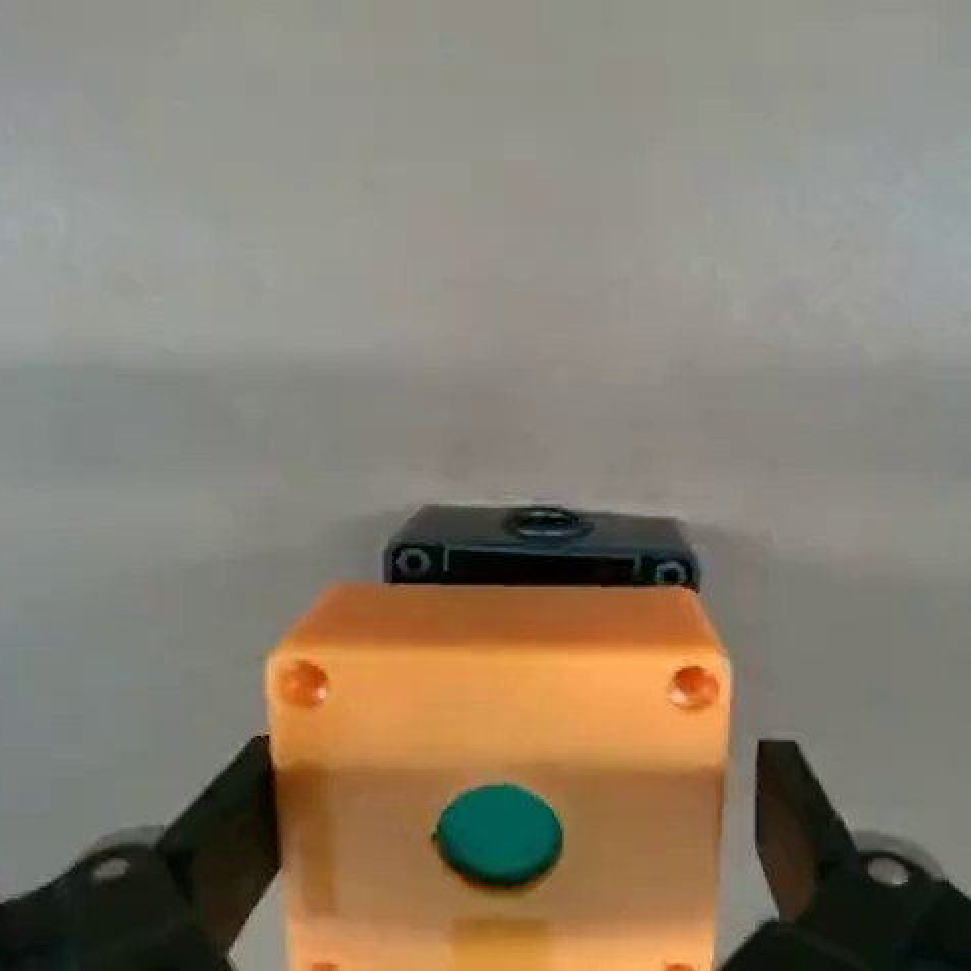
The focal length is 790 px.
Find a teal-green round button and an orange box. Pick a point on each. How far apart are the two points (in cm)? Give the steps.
Teal-green round button: at (498, 834), depth: about 12.9 cm
Orange box: at (413, 696), depth: about 12.5 cm
Difference across the image: about 2.7 cm
Depth difference = 12.9 - 12.5 = 0.4 cm
Straight-line distance = sqrt(difference across the image^2 + depth difference^2) = sqrt(2.7^2 + 0.4^2) = 2.7 cm
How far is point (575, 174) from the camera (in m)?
0.186
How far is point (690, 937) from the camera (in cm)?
13.4
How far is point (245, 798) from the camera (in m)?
0.119
